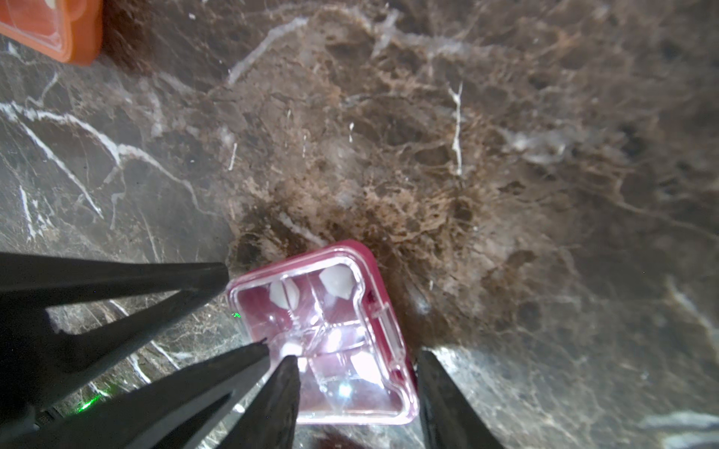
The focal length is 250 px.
Please state the horizontal and vertical adjustment that aligns the gripper's axis with the orange box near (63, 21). In inches, please. Just the number. Positive means right and up.
[-4.8, 4.4]
How far must the end effector move forward until its tips are level with the orange box, in inches? Just the number.
2.5
